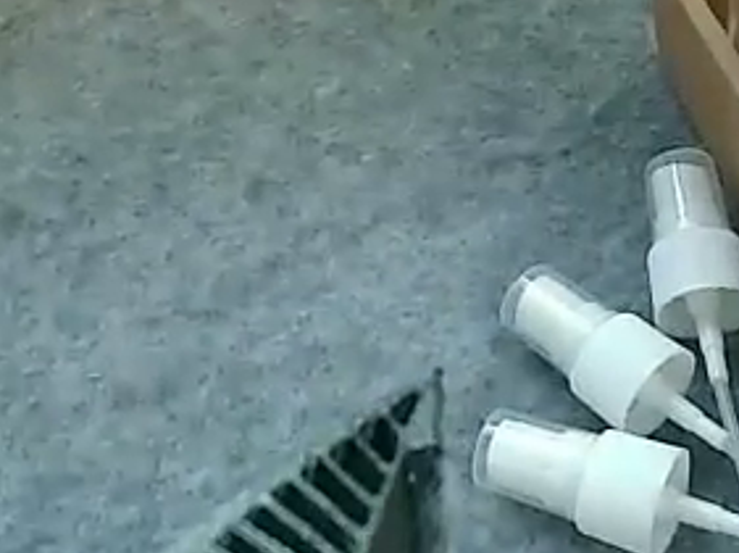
Prompt: Please compute the straight-line distance between the point at column 132, row 451 and the spray tops @ column 616, row 398. Give it in cm. Digits only.
Response: 11.1

Prompt: Between the point at column 61, row 6 and the spray tops @ column 616, row 398, which is nearer the lens?
Response: spray tops @ column 616, row 398

Prompt: Check which of the point at column 256, row 538 and the point at column 174, row 522 is farther from the camera.
Response: point at column 174, row 522

Prompt: Where along the depth axis is the point at column 671, row 117, counting from the camera in cm? Digits only.
Response: 30.4

